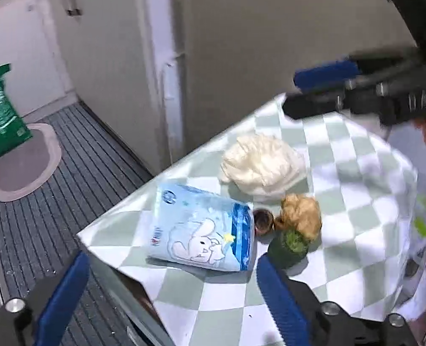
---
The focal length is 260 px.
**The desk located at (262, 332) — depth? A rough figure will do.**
approx. 0.14 m

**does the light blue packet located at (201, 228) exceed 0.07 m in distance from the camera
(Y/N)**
Y

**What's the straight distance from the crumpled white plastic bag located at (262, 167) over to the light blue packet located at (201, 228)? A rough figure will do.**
approx. 0.08 m

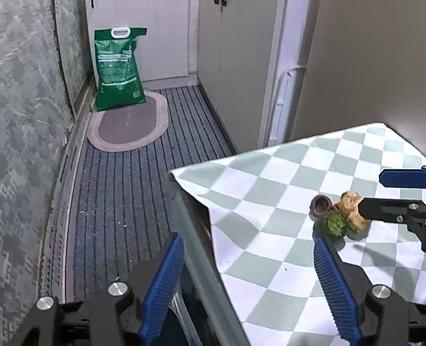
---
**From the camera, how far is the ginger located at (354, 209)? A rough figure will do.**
approx. 0.20 m

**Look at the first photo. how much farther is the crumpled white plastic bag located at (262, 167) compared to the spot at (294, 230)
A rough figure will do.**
approx. 0.04 m

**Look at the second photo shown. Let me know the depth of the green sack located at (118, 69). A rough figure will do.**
approx. 1.17 m

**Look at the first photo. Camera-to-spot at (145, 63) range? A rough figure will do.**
approx. 0.50 m

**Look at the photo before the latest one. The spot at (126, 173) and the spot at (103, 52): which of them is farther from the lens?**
the spot at (126, 173)

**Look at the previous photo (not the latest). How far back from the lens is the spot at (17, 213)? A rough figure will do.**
approx. 0.71 m

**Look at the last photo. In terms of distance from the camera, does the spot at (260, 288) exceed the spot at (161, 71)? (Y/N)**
N

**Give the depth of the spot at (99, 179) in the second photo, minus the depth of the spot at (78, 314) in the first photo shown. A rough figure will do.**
0.38 m

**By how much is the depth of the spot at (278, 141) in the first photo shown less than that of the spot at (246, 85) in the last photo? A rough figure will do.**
0.48 m

